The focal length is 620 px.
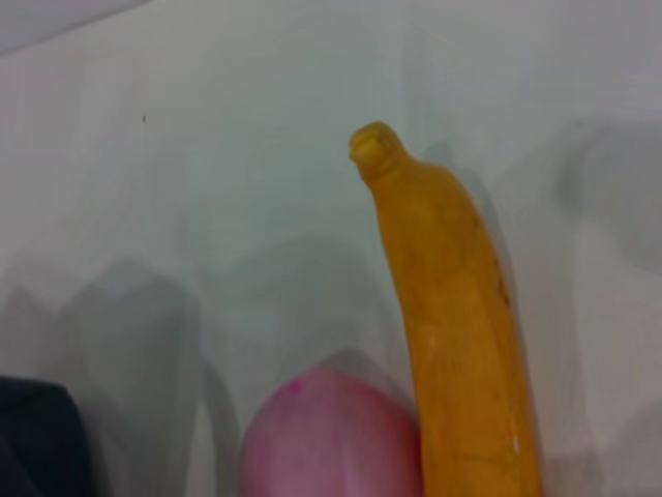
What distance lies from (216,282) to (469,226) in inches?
5.30

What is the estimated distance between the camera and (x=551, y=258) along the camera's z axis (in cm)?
22.8

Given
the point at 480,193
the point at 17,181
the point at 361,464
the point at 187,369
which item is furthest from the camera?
the point at 17,181

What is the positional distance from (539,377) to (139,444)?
0.185 metres

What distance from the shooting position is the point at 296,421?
221 millimetres

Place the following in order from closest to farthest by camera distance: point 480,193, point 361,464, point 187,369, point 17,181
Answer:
point 361,464
point 480,193
point 187,369
point 17,181

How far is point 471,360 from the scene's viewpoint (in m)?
0.204

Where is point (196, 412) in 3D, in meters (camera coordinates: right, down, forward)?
(-0.064, 0.073, 0.284)

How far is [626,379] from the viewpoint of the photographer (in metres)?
0.206

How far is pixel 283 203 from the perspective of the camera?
29.2 cm

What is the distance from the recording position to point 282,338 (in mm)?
273

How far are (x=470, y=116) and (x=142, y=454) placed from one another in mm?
211

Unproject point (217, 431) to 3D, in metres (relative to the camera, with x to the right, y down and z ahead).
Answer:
(-0.053, 0.079, 0.276)

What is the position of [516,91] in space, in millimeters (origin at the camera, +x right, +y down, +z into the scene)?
(71, -64, 252)

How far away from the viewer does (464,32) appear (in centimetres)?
27.0

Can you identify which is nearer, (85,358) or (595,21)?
(595,21)

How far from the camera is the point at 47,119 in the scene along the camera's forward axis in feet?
1.312

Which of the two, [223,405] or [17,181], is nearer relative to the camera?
[223,405]

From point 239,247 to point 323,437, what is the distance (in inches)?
4.47

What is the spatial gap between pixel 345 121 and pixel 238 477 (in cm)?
16.3

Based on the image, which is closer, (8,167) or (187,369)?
(187,369)

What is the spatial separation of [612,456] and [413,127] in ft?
0.483

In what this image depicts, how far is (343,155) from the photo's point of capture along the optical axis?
28.3 centimetres
